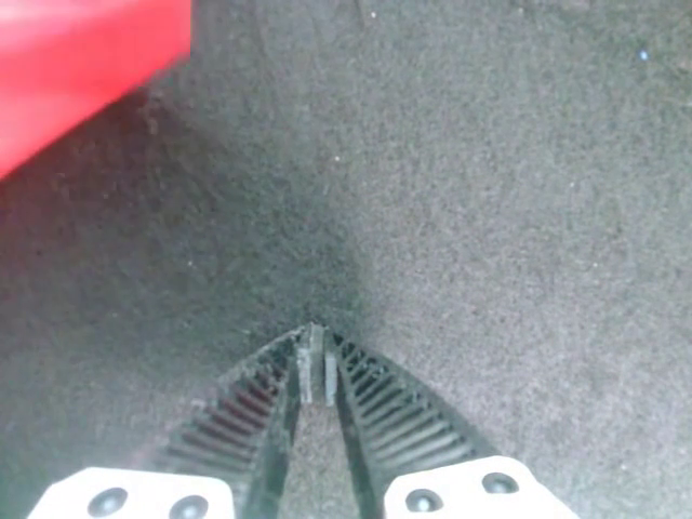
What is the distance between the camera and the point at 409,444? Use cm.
8.9 cm
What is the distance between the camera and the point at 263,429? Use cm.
9.2 cm
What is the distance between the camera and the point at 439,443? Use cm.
8.9 cm
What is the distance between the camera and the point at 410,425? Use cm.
9.3 cm
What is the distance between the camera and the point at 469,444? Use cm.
8.9 cm
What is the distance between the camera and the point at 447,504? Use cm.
7.5 cm
